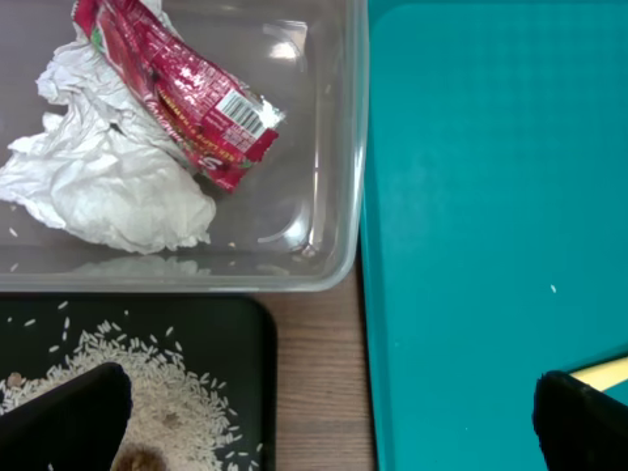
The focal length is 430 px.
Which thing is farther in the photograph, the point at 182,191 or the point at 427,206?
the point at 427,206

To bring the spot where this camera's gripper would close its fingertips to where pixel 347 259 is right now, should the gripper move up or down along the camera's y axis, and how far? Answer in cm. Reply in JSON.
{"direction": "up", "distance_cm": 2.3}

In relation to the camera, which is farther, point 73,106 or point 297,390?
point 297,390

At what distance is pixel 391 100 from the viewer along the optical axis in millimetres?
302

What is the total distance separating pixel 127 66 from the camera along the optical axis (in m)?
0.24

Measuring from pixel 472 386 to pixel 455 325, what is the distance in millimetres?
48

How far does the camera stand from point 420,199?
0.998ft

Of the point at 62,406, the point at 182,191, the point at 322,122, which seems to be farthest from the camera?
the point at 322,122

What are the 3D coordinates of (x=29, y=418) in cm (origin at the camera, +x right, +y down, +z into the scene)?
(-4.5, 2.9, 6.9)

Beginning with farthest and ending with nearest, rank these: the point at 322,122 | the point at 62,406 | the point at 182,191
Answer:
the point at 322,122
the point at 182,191
the point at 62,406

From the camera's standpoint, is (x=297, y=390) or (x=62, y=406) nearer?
(x=62, y=406)

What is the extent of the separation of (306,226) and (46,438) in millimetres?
231

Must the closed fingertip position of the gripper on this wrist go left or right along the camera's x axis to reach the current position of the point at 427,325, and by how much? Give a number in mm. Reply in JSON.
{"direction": "right", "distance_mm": 79}

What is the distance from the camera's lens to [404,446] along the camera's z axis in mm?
304

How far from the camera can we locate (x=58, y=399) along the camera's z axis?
7.5 centimetres

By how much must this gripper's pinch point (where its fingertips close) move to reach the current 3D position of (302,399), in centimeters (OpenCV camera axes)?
(-1.1, 8.2, 20.5)

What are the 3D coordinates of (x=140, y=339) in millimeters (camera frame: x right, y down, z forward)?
(-115, 69, 288)

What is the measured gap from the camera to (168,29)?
0.24 meters

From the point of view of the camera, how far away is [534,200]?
1.021 feet

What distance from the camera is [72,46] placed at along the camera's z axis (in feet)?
0.85

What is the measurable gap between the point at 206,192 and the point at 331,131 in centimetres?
9.4

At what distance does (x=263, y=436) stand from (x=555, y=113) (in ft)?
1.05

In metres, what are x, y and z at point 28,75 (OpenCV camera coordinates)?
(-0.182, -0.102, 0.278)

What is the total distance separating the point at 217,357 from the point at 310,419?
7.9 centimetres

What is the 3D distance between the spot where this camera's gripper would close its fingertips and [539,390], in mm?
47

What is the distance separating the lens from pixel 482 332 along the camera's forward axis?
308 millimetres

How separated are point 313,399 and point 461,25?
29.2 cm
